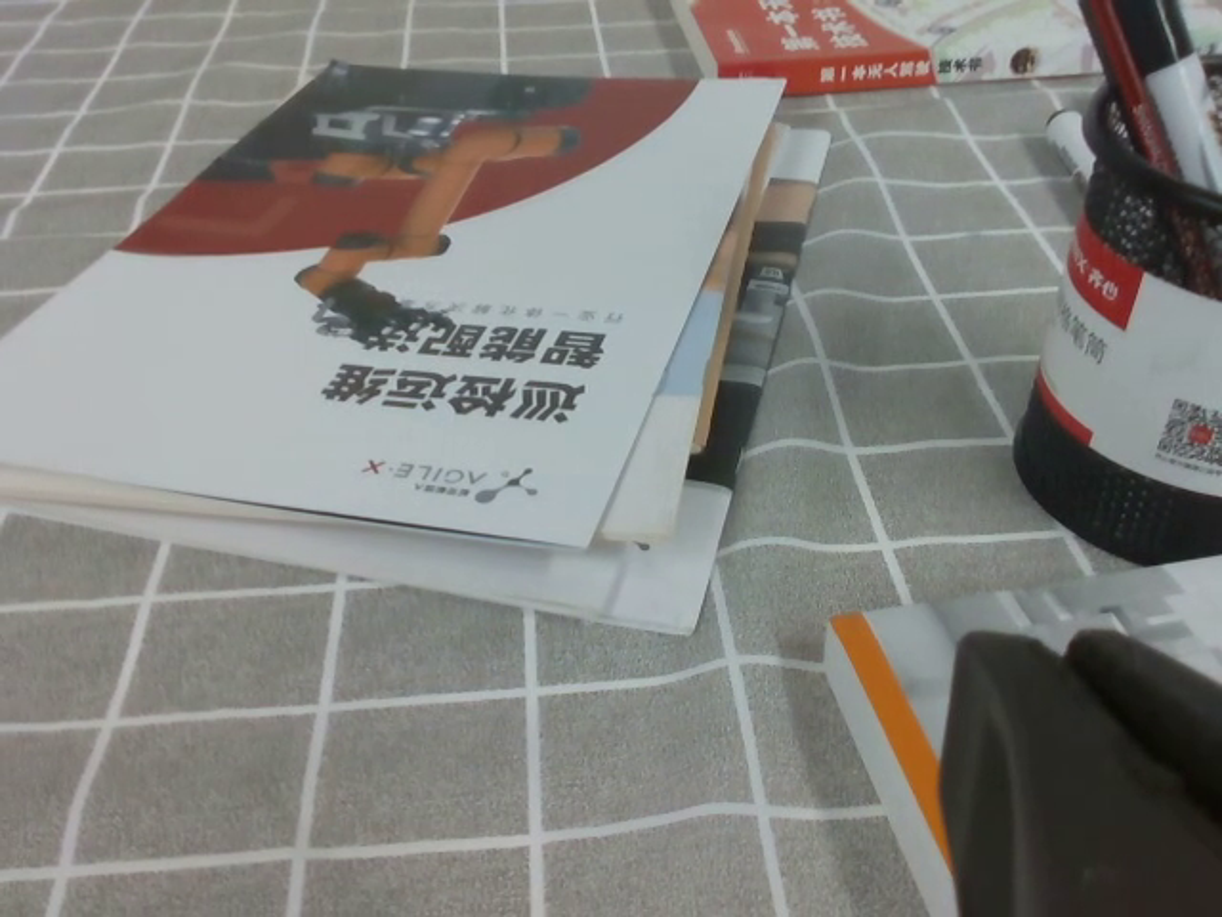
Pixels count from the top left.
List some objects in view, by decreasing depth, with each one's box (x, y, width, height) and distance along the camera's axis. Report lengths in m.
- red book: [670, 0, 552, 96], 0.525 m
- pen: [1046, 109, 48, 80], 0.463 m
- white book: [0, 63, 781, 485], 0.373 m
- black mesh pen holder: [1014, 86, 208, 479], 0.281 m
- pen: [1079, 0, 137, 298], 0.268 m
- pen: [1113, 0, 109, 191], 0.265 m
- white book: [825, 558, 397, 359], 0.251 m

